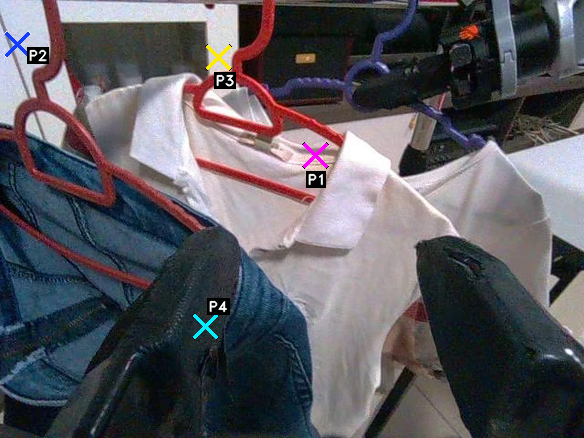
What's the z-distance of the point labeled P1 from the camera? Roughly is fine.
30 centimeters
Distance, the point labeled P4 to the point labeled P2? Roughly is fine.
71 centimeters
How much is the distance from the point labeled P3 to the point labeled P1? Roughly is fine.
56 centimeters
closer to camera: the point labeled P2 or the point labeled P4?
The point labeled P4
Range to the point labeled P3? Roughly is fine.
76 centimeters
